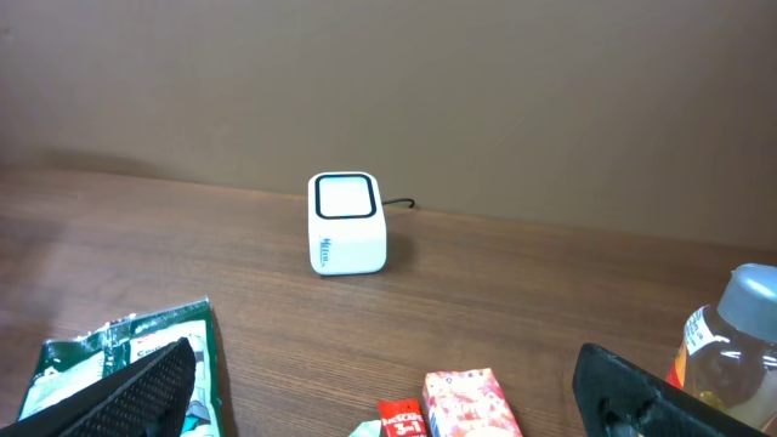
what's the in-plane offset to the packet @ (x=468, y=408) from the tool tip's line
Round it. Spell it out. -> Right six centimetres, down sixteen centimetres.
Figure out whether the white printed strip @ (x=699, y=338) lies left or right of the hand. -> Right.
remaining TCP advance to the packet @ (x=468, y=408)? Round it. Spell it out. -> Twelve centimetres.
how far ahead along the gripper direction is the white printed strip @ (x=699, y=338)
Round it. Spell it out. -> Eight centimetres.
